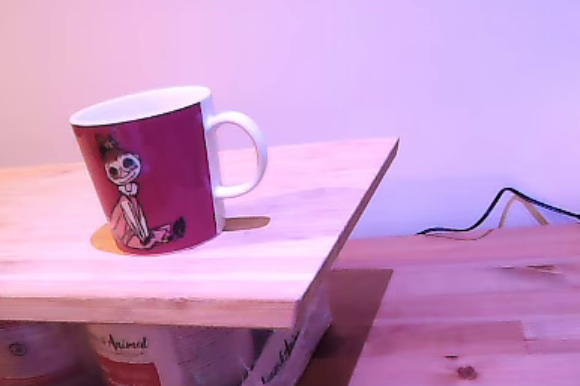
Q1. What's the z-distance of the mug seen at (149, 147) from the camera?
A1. 37.4 cm.

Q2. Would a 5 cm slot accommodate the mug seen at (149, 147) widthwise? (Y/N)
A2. N

